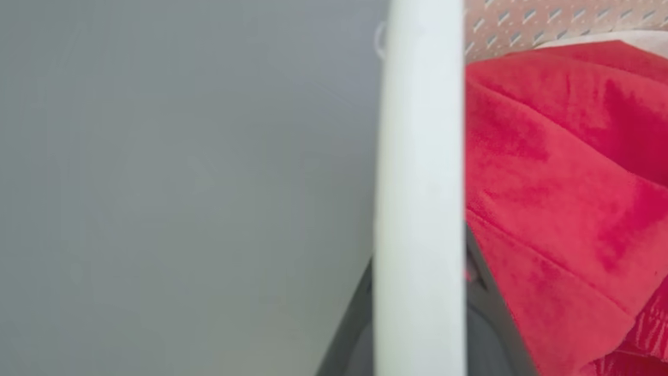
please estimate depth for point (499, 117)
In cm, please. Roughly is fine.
13 cm, roughly.
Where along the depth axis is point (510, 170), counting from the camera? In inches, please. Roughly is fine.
It's 5 in away.
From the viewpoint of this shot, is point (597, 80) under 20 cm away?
yep
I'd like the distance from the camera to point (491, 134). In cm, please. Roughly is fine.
Depth: 13 cm.
